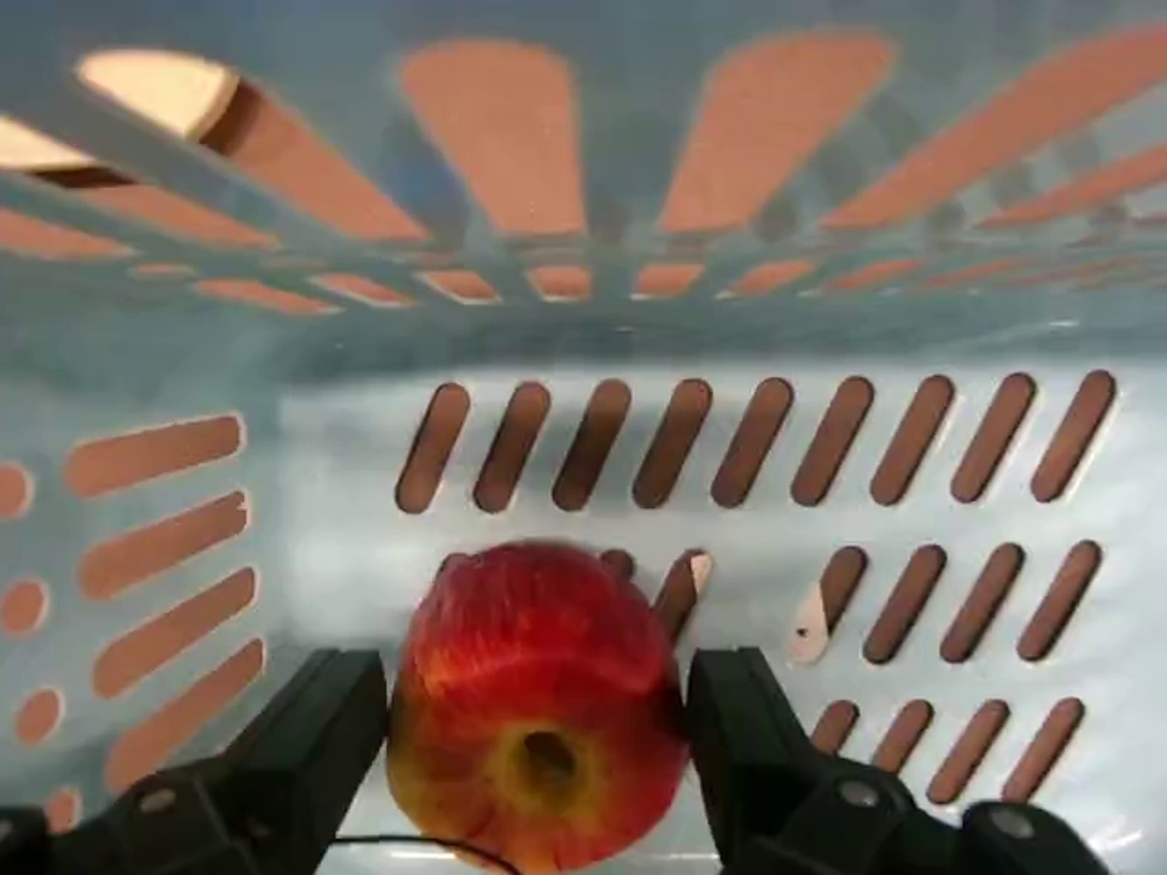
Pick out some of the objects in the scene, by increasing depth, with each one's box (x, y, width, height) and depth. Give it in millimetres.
- beige round object: [0, 49, 237, 122]; 176 mm
- gray plastic basket: [0, 0, 1167, 873]; 183 mm

